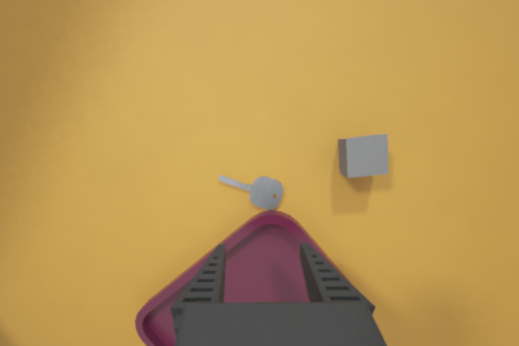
**Question:** In which direction and by how much should the end effector translate sideways to align with the block near 363,156? Reply in plain English.
**Answer:** Compared with the fingertips, the block near 363,156 sits off to the side by 6.9 centimeters right.

**Question:** Is the fingertip distance to the key shorter than 3 centimeters?
**Answer:** Nope.

**Question:** After a 9 centimeters push forward along its pointing axis, is the end effector still shy of the block near 363,156?
**Answer:** Nope.

**Question:** Relative to my fingertips, how far to the side is the point at 502,228? Reply in plain English.
**Answer:** The off-center distance of the point at 502,228 from the gripper centerline is 18.2 centimeters right.

**Question:** Determine whether the point at 495,156 is within 40 centimeters of the end-effector fingertips.
**Answer:** Yep.

